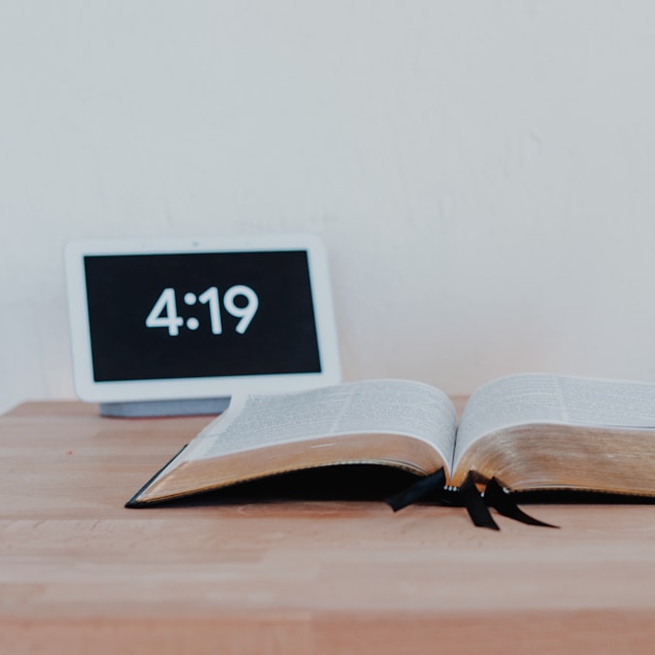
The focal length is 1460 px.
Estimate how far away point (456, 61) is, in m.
1.01
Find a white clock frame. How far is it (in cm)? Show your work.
Location: (194, 387)
Edges: (73, 342), (334, 314)
Apparent span = sqrt((334 - 73)^2 + (342 - 314)^2) = 262 px
Actual span ≈ 17.1 cm
Distance = focal length * actual span / apparent span = 1460 * 17.1 / 262 = 95.3 cm
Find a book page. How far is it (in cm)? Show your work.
Location: (331, 417)
Edges: (186, 449), (453, 408)
Apparent span = sqrt((453 - 186)^2 + (449 - 408)^2) = 270 px
Actual span ≈ 14.9 cm
Distance = focal length * actual span / apparent span = 1460 * 14.9 / 270 = 80.6 cm
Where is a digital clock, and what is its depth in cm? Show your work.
Location: (199, 321)
Edges: (72, 327), (333, 313)
Apparent span = sqrt((333 - 72)^2 + (327 - 313)^2) = 261 px
Actual span ≈ 17.1 cm
Distance = focal length * actual span / apparent span = 1460 * 17.1 / 261 = 95.7 cm
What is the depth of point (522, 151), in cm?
101.6
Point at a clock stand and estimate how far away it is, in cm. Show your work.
Location: (164, 408)
Edges: (99, 410), (228, 405)
Apparent span = sqrt((228 - 99)^2 + (410 - 405)^2) = 129 px
Actual span ≈ 8.4 cm
Distance = focal length * actual span / apparent span = 1460 * 8.4 / 129 = 95.1 cm
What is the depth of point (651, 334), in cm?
103.9
